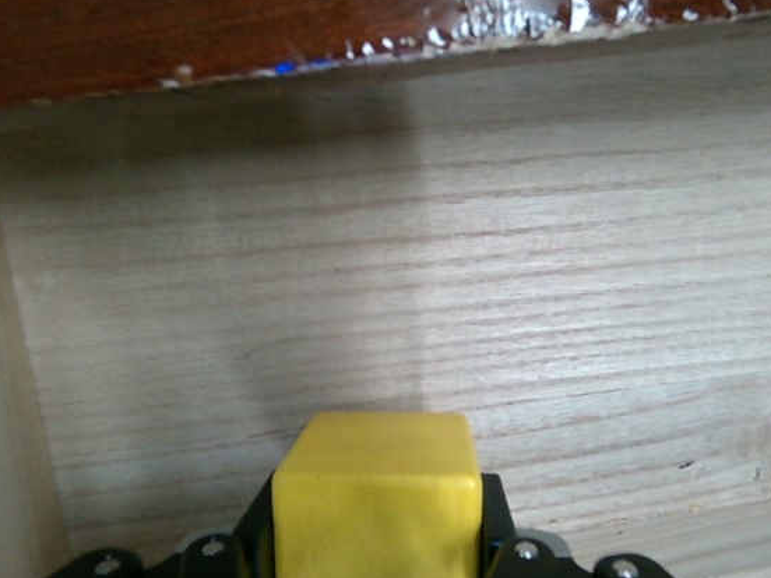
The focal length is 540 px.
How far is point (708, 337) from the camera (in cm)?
21.0
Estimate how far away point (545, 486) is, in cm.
20.9
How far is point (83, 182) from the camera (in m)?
0.184
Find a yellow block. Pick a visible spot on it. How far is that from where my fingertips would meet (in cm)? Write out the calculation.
Where the fingertips would meet: pixel (388, 503), depth ≈ 16.4 cm
Yellow block: pixel (375, 492), depth ≈ 12.3 cm
Forward = object depth − fingertip depth = 12.3 − 16.4 = -4.1 cm
Right of the fingertips ≈ 0.0 cm
Down from the fingertips ≈ -1.7 cm
Distance = √(forward² + right² + down²) = √((-4.1)² + 0.0² + (-1.7)²) = 4.4 cm
